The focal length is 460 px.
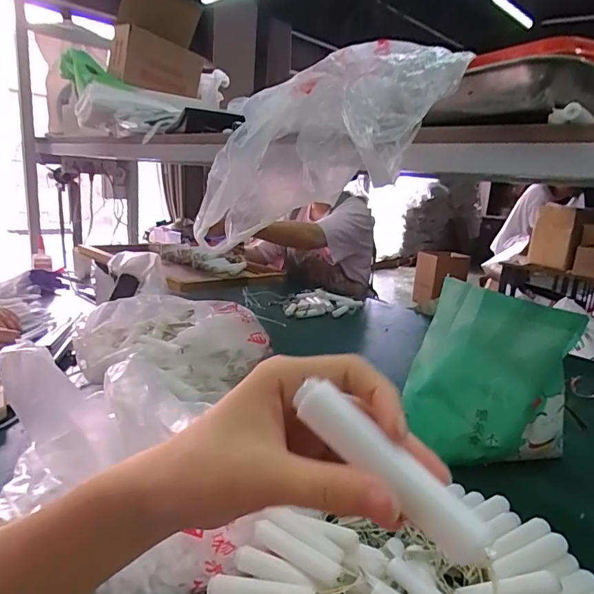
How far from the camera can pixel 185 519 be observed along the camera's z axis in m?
0.21

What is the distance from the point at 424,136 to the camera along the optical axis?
44.7 cm

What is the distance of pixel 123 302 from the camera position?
81.0cm

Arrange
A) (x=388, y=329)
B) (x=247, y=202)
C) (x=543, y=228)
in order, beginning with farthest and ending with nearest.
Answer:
(x=543, y=228) → (x=388, y=329) → (x=247, y=202)

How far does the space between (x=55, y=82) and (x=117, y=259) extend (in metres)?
0.54

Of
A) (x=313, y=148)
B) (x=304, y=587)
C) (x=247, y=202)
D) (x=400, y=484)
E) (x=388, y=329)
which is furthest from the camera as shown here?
(x=388, y=329)

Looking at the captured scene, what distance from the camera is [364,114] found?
1.375 ft

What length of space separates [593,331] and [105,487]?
2.01 meters

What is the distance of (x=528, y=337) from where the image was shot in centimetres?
53.9

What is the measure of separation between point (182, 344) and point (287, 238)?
69.5cm

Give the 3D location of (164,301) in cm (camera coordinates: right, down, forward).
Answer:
(-23.6, 0.8, 81.8)

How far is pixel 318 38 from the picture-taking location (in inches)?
45.20

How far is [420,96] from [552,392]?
16.13 inches

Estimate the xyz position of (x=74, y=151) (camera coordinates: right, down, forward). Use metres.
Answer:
(-0.617, -0.404, 1.274)

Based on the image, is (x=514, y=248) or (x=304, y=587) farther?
(x=514, y=248)

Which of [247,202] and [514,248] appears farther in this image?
[514,248]

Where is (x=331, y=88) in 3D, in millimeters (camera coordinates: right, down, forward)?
(38, -234, 515)

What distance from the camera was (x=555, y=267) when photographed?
2294mm

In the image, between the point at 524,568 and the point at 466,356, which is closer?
the point at 524,568

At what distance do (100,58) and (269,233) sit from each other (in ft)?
2.47

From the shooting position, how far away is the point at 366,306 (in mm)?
1407

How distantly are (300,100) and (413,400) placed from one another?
425 millimetres

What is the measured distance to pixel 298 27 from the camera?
108.1cm
